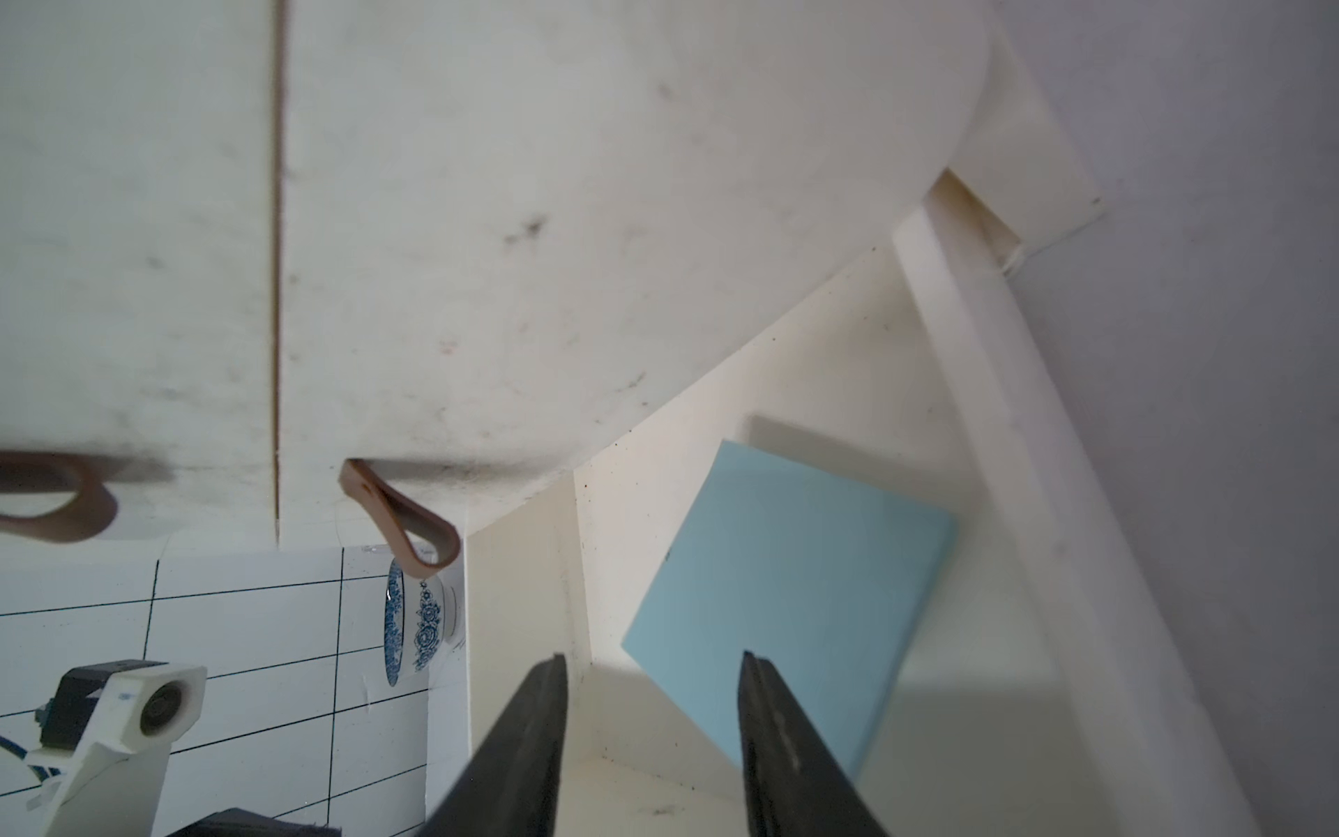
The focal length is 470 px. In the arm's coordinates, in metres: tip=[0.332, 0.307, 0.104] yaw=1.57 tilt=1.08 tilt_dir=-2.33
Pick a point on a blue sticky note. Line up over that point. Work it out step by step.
Blue sticky note: at (789, 601)
Spot straight below the gripper: (833, 640)
Gap right in the picture ≈ -0.013 m
Gap up in the picture ≈ 0.008 m
Picture right, in the arm's axes = (cos(yaw), sin(yaw)) = (cos(1.57), sin(1.57)) = (0.001, 1.000)
Picture up, in the arm's axes = (-sin(yaw), cos(yaw)) = (-1.000, 0.001)
Move = gap right · picture right + gap up · picture up = -0.013 · (0.001, 1.000) + 0.008 · (-1.000, 0.001) = (-0.008, -0.013) m
Goal = tip + move = (0.332, 0.307) + (-0.008, -0.013) = (0.324, 0.294) m
Distance to move = √((-0.008)² + (-0.013)²) = 0.015 m
Lined up already (within 0.02 m)? 0.015 < 0.02, so yes
